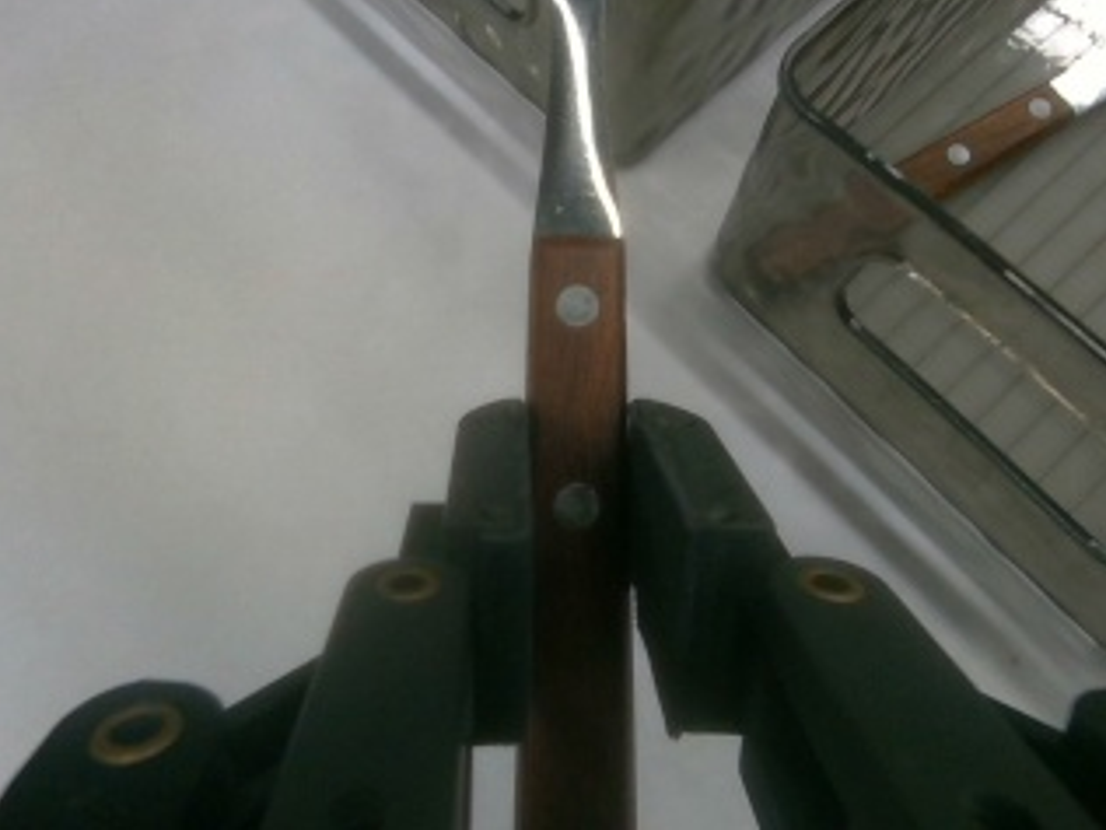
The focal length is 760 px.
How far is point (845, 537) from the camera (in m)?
0.190
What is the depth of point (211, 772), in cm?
5.3
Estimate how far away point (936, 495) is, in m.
0.191
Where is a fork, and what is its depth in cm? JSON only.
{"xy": [575, 358], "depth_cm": 8.8}
